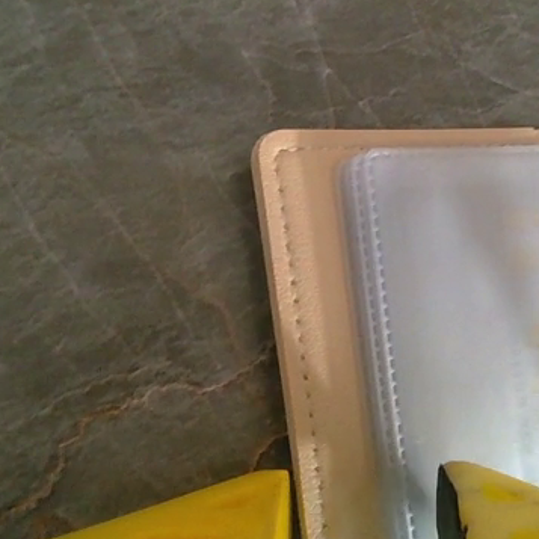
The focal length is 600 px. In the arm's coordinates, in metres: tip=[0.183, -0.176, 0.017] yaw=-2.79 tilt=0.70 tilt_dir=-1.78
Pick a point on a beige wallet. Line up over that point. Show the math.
Beige wallet: pixel (296, 165)
Where the gripper would land: (355, 492)
Error right in the image ≈ -0.010 m
Error up in the image ≈ 0.053 m
Image right, in the arm's axes = (cos(yaw), sin(yaw)) = (cos(-2.79), sin(-2.79)) = (-0.939, -0.344)
Image up, in the arm's axes = (-sin(yaw), cos(yaw)) = (0.344, -0.939)
Move = error right × image right + error up × image up = -0.010 × (-0.939, -0.344) + 0.053 × (0.344, -0.939) = (0.028, -0.046) m
Target = tip + move = (0.183, -0.176) + (0.028, -0.046) = (0.211, -0.222) m
Distance to move = √(0.028² + (-0.046)²) = 0.054 m
Lined up before moving (within 0.02 m)? 0.054 ≥ 0.02, so no
